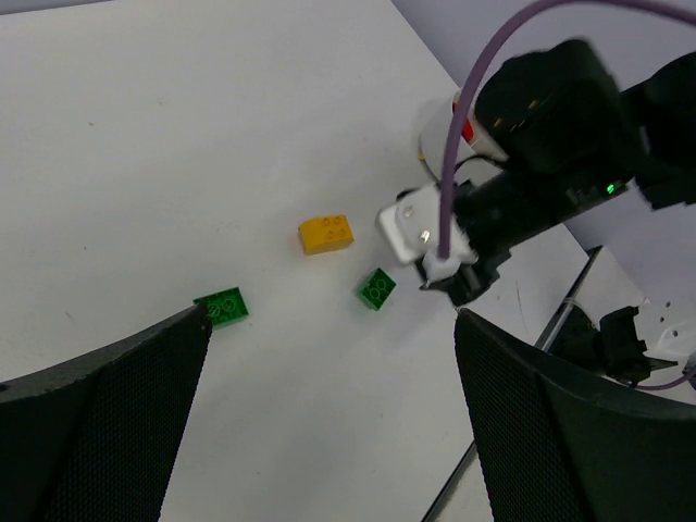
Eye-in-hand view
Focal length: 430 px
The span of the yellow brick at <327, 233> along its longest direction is 2.3 inches.
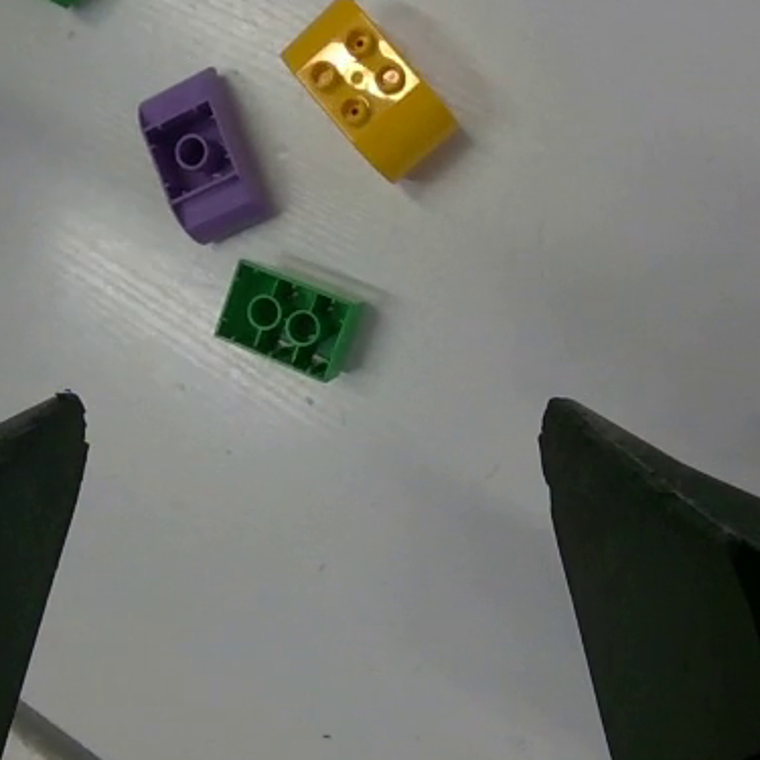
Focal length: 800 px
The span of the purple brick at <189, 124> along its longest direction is 2.4 inches.
